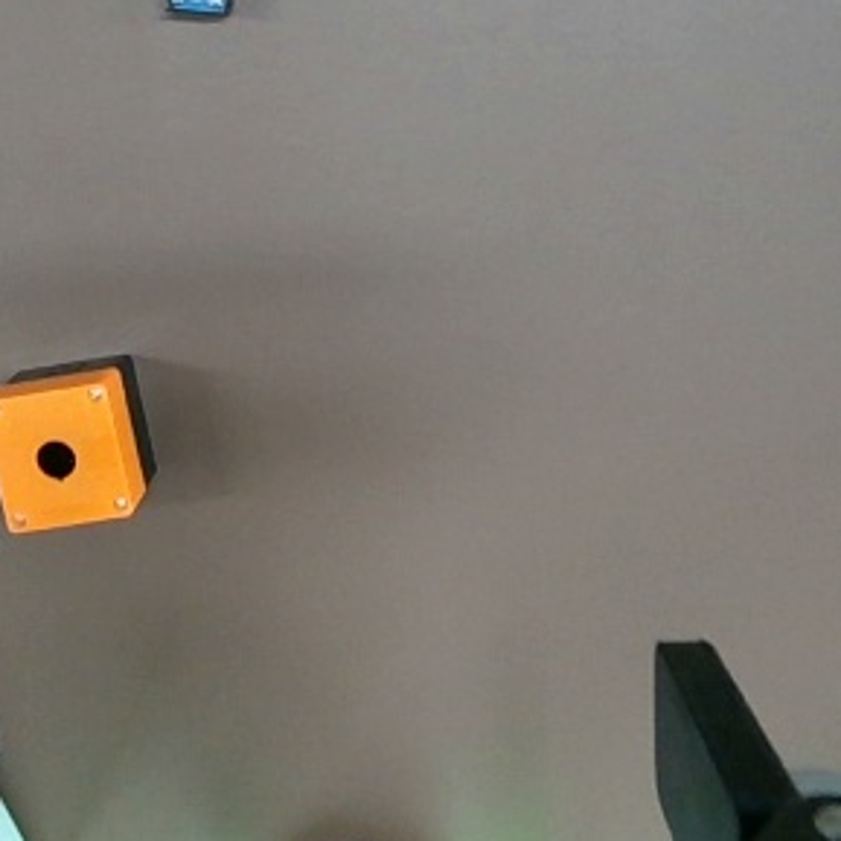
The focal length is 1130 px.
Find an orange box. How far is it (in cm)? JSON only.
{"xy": [65, 426], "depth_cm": 61.3}
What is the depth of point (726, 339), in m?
0.666
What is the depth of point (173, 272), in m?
0.662
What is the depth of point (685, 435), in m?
0.677
